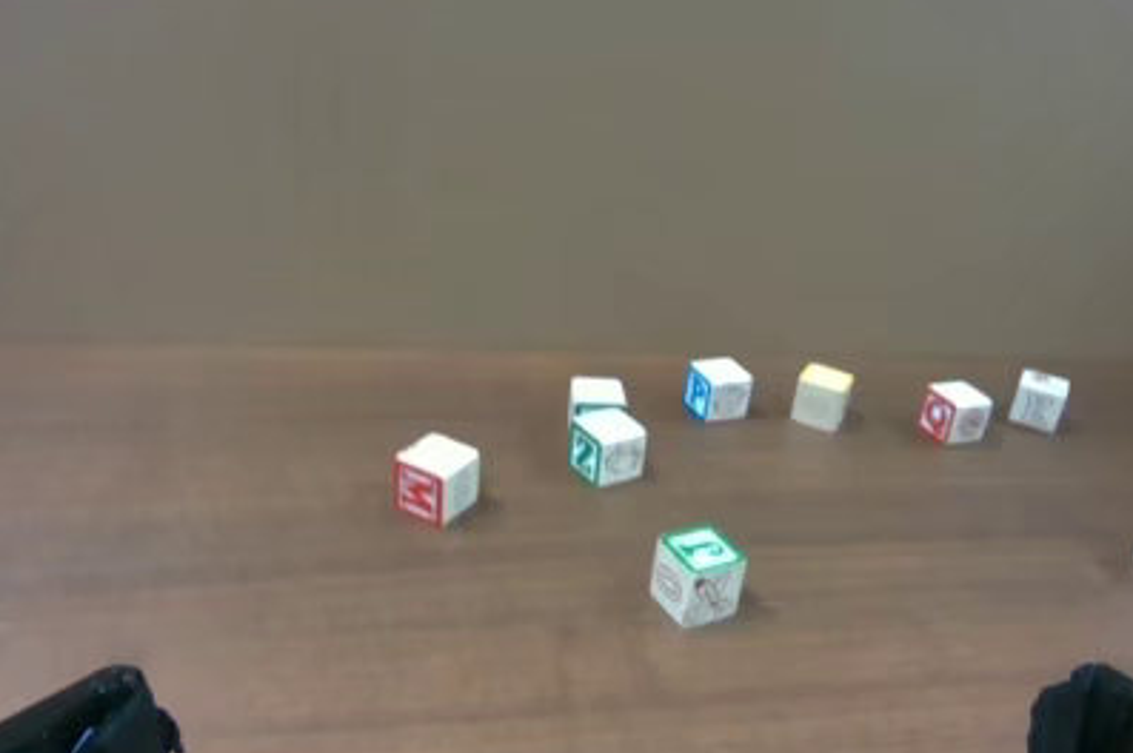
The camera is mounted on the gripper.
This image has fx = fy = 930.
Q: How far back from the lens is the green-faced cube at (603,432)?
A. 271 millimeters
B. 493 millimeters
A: B
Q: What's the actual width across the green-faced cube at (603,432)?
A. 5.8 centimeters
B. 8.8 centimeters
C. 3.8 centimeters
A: C
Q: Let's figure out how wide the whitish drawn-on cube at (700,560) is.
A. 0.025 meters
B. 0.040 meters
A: B
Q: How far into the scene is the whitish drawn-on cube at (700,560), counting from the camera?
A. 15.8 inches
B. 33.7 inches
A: A
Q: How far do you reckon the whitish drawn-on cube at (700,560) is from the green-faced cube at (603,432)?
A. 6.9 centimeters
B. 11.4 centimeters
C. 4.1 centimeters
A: B
